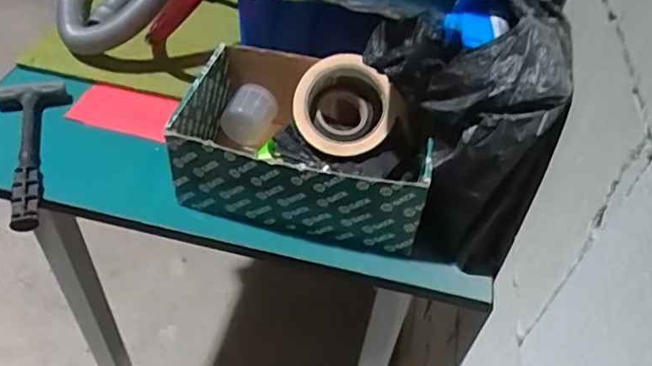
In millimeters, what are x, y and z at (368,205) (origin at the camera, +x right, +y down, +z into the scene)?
(38, 20, 504)

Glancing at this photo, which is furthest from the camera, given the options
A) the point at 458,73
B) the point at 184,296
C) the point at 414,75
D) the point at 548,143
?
the point at 184,296

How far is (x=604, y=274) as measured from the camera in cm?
31.3

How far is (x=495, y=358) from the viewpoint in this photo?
49.2cm

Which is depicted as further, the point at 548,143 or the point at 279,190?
the point at 279,190

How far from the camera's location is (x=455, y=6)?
567 mm

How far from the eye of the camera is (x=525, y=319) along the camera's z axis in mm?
428

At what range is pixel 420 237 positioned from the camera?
0.550 metres

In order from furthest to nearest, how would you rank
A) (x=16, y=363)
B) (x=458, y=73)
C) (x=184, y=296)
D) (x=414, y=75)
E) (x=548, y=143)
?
1. (x=184, y=296)
2. (x=16, y=363)
3. (x=414, y=75)
4. (x=458, y=73)
5. (x=548, y=143)

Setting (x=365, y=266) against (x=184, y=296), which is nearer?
(x=365, y=266)

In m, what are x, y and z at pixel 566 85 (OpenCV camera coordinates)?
(0.192, -0.078, 0.449)

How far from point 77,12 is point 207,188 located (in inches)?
15.28

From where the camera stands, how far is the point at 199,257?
147.5 centimetres

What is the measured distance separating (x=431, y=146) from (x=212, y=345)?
959 mm

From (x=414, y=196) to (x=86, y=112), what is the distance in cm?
41.2

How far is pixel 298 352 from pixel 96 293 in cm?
59.4

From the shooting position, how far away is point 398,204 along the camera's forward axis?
50.5 cm

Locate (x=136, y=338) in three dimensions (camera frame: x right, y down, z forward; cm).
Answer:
(-43.6, 35.9, 129.1)

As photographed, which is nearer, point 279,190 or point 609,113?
point 609,113

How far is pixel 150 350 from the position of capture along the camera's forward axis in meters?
1.273

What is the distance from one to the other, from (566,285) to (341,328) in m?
1.018

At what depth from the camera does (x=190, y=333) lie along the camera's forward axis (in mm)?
1327

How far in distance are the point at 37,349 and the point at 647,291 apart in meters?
1.305
